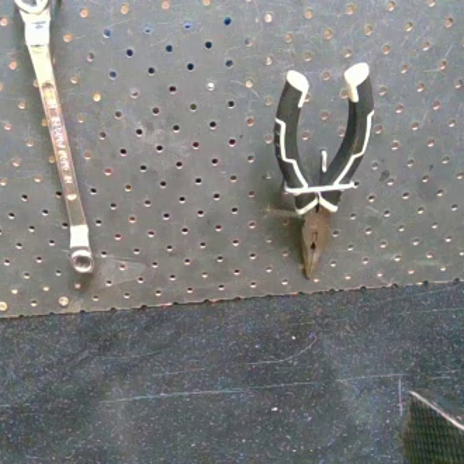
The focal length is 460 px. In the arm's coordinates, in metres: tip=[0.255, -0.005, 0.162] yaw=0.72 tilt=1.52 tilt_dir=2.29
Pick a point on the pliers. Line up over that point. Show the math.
Pliers: at (317, 198)
Spot straight below the gripper: below the image
Offset right in the image ≈ 0.086 m
Offset up in the image ≈ 0.233 m
Image right, in the arm's axes = (cos(yaw), sin(yaw)) = (cos(0.72), sin(0.72)) = (0.752, 0.659)
Image up, in the arm's axes = (-sin(yaw), cos(yaw)) = (-0.659, 0.752)
Move = offset right * image right + offset up * image up = 0.086 * (0.752, 0.659) + 0.233 * (-0.659, 0.752) = (-0.089, 0.232) m
Target = tip + move = (0.255, -0.005) + (-0.089, 0.232) = (0.166, 0.227) m
Distance to move = sqrt((-0.089)^2 + 0.232^2) = 0.248 m
Lined up to begin with (within 0.02 m)? 0.248 >= 0.02, so no
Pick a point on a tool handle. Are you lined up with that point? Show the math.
Tool handle: at (295, 89)
Spot straight below the gripper: below the image
Offset right in the image ≈ 0.067 m
Offset up in the image ≈ 0.234 m
Image right, in the arm's axes = (cos(yaw), sin(yaw)) = (cos(0.72), sin(0.72)) = (0.752, 0.659)
Image up, in the arm's axes = (-sin(yaw), cos(yaw)) = (-0.659, 0.752)
Move = offset right * image right + offset up * image up = 0.067 * (0.752, 0.659) + 0.234 * (-0.659, 0.752) = (-0.104, 0.220) m
Target = tip + move = (0.255, -0.005) + (-0.104, 0.220) = (0.151, 0.215) m
Distance to move = sqrt((-0.104)^2 + 0.220^2) = 0.243 m
Lined up (within 0.02 m)? 0.243 >= 0.02, so no
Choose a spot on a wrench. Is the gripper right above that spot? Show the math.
Wrench: at (83, 265)
Spot straight below the gripper: below the image
Offset right in the image ≈ -0.089 m
Offset up in the image ≈ 0.241 m
Image right, in the arm's axes = (cos(yaw), sin(yaw)) = (cos(0.72), sin(0.72)) = (0.752, 0.659)
Image up, in the arm's axes = (-sin(yaw), cos(yaw)) = (-0.659, 0.752)
Move = offset right * image right + offset up * image up = -0.089 * (0.752, 0.659) + 0.241 * (-0.659, 0.752) = (-0.226, 0.123) m
Target = tip + move = (0.255, -0.005) + (-0.226, 0.123) = (0.029, 0.118) m
Distance to move = sqrt((-0.226)^2 + 0.123^2) = 0.257 m
Lined up (within 0.02 m)? 0.257 >= 0.02, so no
